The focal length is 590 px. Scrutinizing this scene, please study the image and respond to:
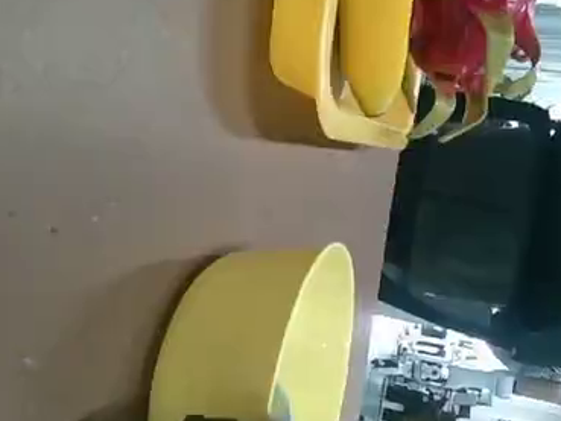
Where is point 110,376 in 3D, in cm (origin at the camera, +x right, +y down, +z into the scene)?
(-5.0, 4.9, 18.0)

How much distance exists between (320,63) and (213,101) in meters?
0.045

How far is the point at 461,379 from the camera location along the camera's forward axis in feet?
7.045

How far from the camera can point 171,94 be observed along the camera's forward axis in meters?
0.191

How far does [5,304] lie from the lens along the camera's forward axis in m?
0.139

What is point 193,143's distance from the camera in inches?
8.22

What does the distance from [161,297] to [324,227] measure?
19.3 centimetres

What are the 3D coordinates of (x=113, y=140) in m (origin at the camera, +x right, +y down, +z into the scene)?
(-0.044, -0.019, 0.167)

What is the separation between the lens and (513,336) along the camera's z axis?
3.534ft

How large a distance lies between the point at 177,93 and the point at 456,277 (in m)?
1.002

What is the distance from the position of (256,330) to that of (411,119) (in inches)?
8.51

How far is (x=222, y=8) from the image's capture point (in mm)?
214

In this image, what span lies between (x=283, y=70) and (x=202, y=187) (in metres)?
0.068

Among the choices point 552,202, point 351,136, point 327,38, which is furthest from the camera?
point 552,202

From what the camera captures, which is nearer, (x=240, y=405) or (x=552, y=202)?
(x=240, y=405)

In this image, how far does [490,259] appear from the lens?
3.588ft

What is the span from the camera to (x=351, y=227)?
0.460 m

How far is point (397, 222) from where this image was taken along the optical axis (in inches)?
45.47

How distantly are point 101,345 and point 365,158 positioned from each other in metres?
0.325

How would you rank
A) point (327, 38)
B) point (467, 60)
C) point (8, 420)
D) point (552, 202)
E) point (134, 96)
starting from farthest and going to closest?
point (552, 202)
point (467, 60)
point (327, 38)
point (134, 96)
point (8, 420)

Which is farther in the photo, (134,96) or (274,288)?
(274,288)

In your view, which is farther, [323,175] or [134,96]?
[323,175]

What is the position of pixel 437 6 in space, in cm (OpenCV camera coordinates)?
(9.1, -11.8, 33.9)
